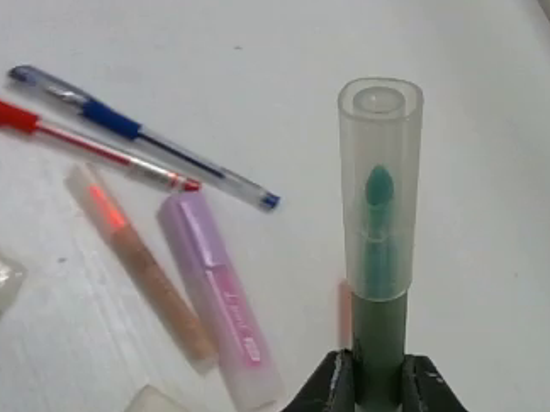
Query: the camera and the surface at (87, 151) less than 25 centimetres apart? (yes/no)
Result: No.
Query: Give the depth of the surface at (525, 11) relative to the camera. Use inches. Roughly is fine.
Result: 25 inches.
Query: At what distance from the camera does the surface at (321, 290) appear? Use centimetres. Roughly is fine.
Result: 39 centimetres.
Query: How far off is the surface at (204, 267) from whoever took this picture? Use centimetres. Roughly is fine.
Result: 35 centimetres.
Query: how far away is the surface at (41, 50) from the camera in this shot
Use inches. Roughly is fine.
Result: 15 inches.
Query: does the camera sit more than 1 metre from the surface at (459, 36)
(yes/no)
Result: No.
